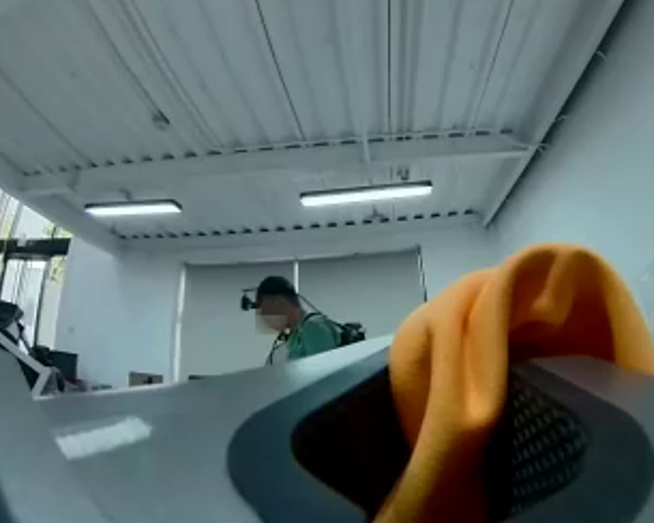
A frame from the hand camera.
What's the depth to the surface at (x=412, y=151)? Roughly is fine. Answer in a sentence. From the lens, the surface at (x=412, y=151) is about 8 feet away.
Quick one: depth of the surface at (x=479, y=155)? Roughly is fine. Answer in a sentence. The depth of the surface at (x=479, y=155) is 8 feet.
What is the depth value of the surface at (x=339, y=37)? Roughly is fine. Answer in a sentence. Relative to the camera, the surface at (x=339, y=37) sits at a depth of 5 feet.
